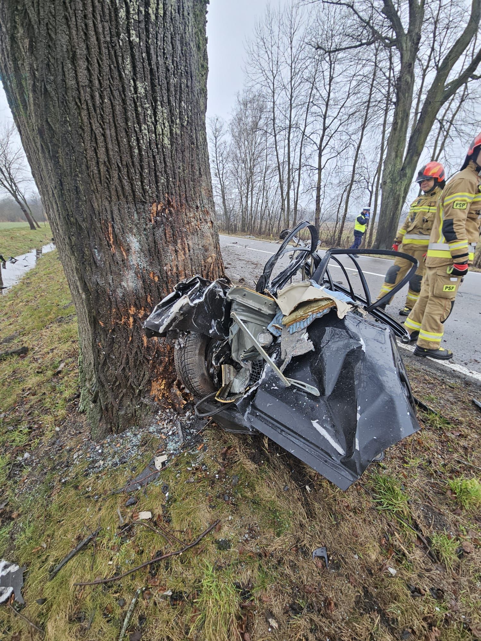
range to the car tire: 169 centimetres
the firefighter in beige uniform at [415, 234] max extent: 170 centimetres
required jaw opening for the fallen branch at [152, 560]: 2 centimetres
nearer item, the firefighter in beige uniform at [415, 234] vs the fallen branch at [152, 560]: The fallen branch
longest side of the firefighter boot at [433, 353]: 34 centimetres
width across the car tire: 17 centimetres
